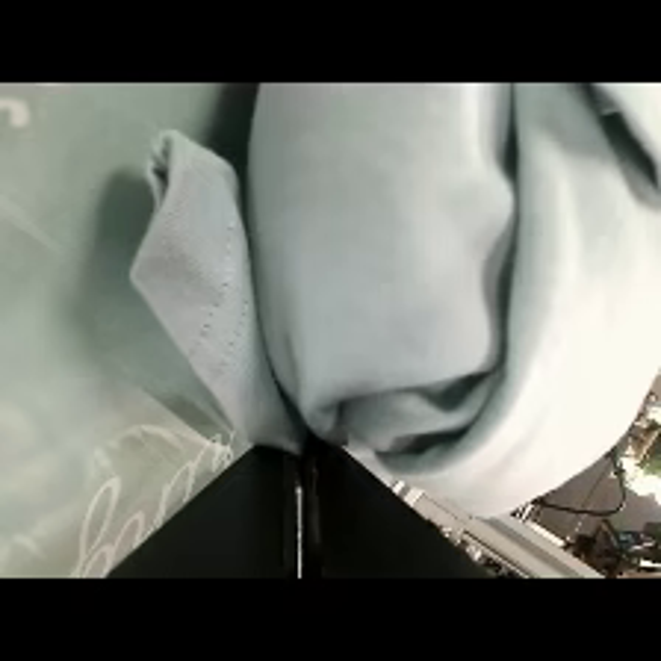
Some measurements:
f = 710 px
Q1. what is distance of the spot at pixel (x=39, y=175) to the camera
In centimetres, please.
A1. 11.3 cm

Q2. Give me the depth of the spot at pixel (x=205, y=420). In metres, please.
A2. 0.194 m

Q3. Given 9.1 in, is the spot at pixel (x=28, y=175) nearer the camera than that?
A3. Yes

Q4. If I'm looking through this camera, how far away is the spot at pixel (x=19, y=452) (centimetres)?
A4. 14.2 cm

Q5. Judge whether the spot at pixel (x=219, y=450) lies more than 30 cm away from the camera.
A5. No

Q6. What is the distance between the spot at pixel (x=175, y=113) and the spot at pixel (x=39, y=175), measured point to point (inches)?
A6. 1.1 in

